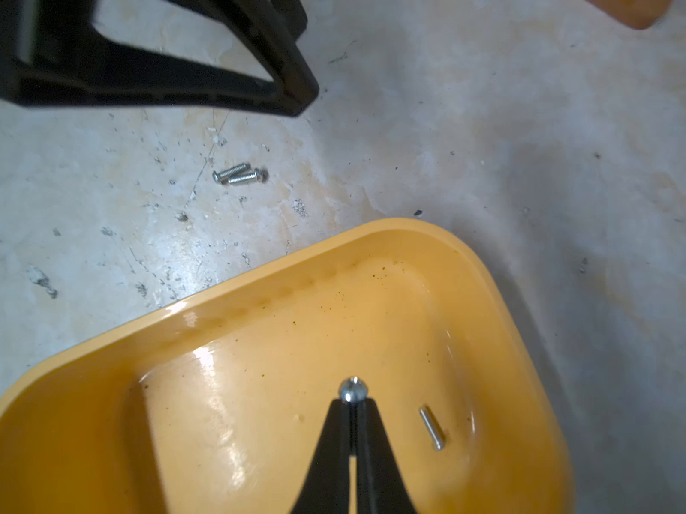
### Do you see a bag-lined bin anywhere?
no

### Can you see the loose screw?
yes

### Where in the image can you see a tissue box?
There isn't a tissue box in this view.

### Point to the yellow tray.
368,235

